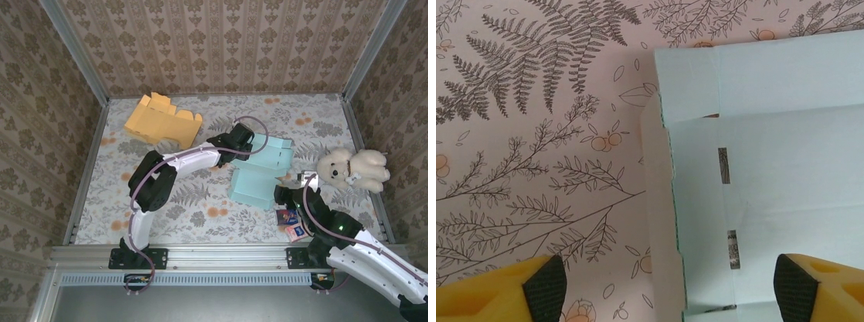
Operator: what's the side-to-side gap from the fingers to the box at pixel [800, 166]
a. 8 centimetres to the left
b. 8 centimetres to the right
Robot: b. 8 centimetres to the right
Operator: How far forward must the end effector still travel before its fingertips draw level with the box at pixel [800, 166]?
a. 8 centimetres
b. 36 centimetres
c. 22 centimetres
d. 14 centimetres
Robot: a. 8 centimetres
